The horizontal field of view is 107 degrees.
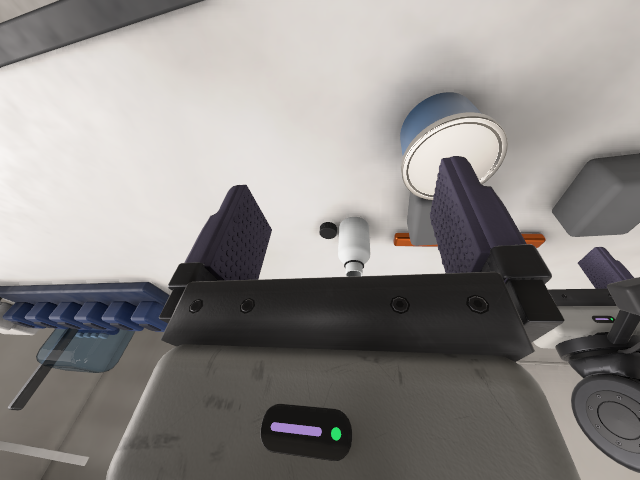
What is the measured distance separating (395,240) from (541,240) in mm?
249

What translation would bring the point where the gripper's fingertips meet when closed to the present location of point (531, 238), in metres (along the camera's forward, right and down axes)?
(0.289, 0.364, 0.019)

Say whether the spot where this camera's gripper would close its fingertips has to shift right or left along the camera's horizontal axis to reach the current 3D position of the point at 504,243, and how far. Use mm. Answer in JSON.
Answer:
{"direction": "right", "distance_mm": 45}

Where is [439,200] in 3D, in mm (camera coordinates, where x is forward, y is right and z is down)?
(109, 55, -18)

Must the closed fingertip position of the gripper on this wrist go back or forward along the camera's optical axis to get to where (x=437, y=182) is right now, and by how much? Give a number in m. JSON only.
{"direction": "back", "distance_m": 0.019}

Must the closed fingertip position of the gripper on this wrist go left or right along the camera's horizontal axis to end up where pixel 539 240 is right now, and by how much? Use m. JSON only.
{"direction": "right", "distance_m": 0.377}

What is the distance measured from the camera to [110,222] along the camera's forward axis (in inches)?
20.30

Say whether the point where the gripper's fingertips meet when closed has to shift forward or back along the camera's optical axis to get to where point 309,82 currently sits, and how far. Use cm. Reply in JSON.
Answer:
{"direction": "forward", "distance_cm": 14.2}

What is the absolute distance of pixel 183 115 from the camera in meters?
0.315

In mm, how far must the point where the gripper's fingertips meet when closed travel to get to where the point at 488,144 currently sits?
200

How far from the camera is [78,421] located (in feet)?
6.080

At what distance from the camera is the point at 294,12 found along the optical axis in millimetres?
226

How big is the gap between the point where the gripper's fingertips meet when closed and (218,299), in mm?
81

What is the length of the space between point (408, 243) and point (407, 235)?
0.056 ft

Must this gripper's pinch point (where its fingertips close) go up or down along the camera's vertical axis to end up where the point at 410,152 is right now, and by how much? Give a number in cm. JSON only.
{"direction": "up", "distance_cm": 6.9}

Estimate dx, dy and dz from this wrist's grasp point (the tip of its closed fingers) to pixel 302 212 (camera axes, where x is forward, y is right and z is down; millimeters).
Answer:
(309, -44, -30)

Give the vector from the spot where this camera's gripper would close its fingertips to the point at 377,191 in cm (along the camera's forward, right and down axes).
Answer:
(25.6, 8.3, -5.8)

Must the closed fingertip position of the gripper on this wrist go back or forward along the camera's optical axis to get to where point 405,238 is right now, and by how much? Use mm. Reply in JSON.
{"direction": "forward", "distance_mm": 316}

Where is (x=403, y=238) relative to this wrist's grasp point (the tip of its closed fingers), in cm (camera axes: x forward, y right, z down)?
(31.7, 14.7, 1.9)
